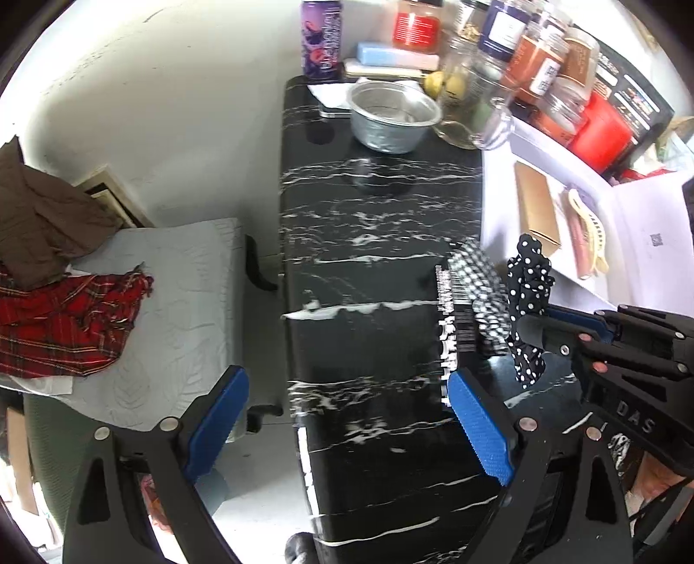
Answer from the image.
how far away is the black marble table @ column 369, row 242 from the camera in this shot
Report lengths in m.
0.217 m
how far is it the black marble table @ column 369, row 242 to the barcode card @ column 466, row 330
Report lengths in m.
0.104 m
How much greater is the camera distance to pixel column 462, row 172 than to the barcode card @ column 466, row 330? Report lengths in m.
0.078 m
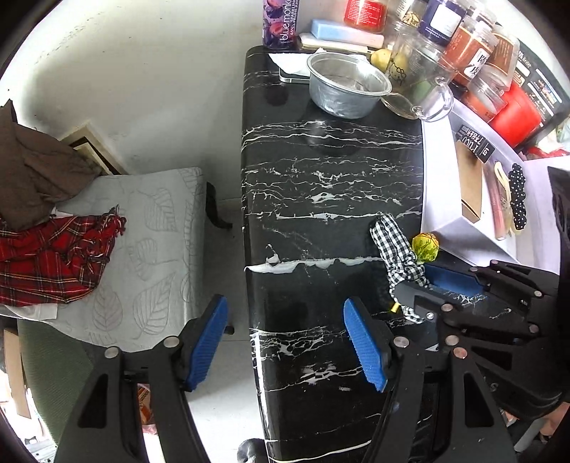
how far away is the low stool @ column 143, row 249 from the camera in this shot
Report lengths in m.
0.440 m
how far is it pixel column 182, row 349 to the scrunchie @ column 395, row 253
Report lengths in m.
0.160 m
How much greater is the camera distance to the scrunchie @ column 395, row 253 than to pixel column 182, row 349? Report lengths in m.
0.088 m
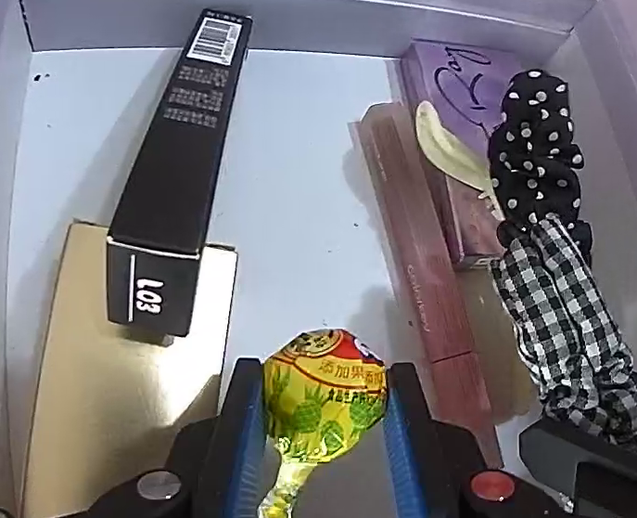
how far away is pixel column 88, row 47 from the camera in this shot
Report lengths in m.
0.187 m
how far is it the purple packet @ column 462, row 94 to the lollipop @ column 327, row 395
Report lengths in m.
0.142 m
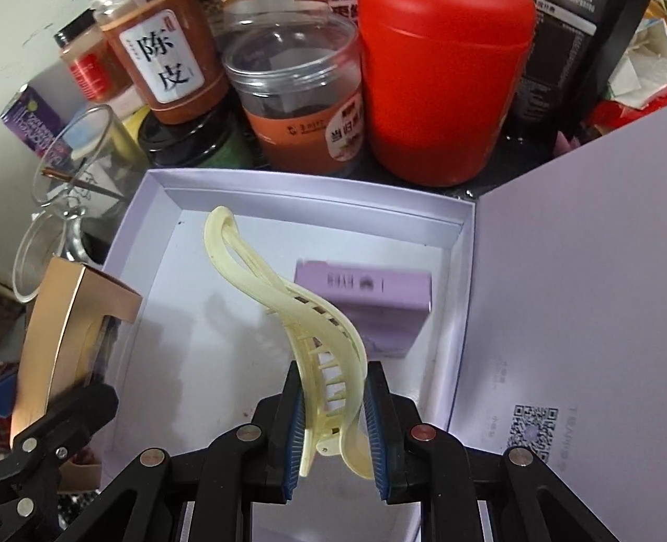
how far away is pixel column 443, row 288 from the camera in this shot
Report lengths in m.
0.199 m
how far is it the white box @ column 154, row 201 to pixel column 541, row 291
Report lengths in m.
0.247 m
